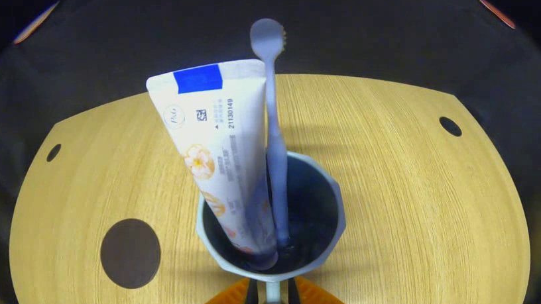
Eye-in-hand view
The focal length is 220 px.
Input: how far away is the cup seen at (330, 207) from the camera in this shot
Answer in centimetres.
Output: Looks like 10.3 centimetres.
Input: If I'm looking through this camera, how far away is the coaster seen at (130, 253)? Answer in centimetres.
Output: Somewhere near 16.1 centimetres.
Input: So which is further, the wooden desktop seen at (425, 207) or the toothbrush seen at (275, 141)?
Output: That would be the wooden desktop.
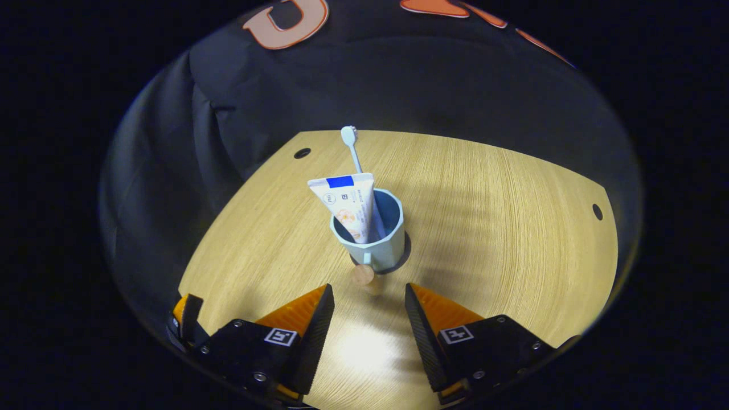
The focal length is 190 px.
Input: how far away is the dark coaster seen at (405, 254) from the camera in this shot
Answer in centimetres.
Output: Looks like 24.8 centimetres.
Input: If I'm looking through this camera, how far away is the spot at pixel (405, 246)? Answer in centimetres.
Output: Somewhere near 25.6 centimetres.
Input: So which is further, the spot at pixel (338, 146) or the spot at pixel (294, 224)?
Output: That would be the spot at pixel (338, 146).
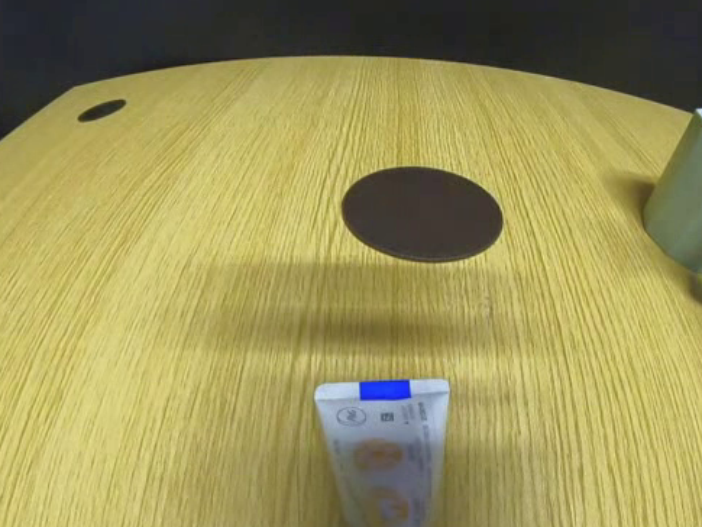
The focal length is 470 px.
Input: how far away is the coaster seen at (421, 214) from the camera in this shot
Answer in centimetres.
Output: Looks like 27.3 centimetres.
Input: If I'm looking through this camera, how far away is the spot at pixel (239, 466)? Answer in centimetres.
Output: Somewhere near 16.1 centimetres.
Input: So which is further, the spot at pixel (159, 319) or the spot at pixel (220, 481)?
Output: That would be the spot at pixel (159, 319).
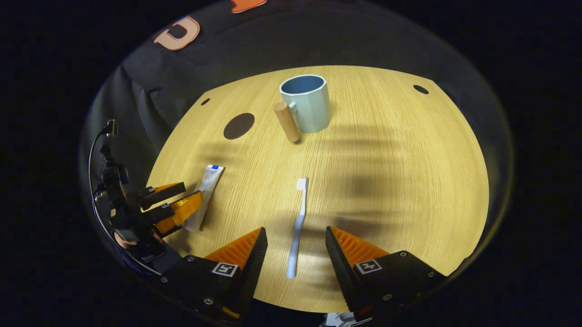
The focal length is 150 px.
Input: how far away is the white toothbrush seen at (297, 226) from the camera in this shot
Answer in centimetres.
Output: Looks like 19.4 centimetres.
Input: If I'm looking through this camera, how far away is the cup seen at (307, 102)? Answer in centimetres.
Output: Somewhere near 19.9 centimetres.
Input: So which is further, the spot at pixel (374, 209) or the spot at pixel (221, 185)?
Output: That would be the spot at pixel (221, 185).
